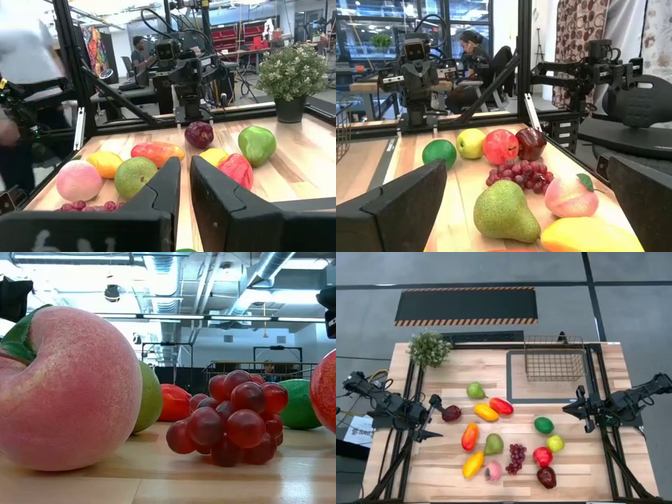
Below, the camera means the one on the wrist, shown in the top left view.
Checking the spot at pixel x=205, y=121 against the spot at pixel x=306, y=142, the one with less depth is the spot at pixel x=306, y=142.
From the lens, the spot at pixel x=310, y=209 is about 34.3 centimeters away.
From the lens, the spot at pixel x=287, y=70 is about 54.4 centimeters away.
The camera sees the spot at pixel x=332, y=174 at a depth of 41.7 centimeters.
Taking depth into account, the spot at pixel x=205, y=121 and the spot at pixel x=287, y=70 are 26.4 centimeters apart.
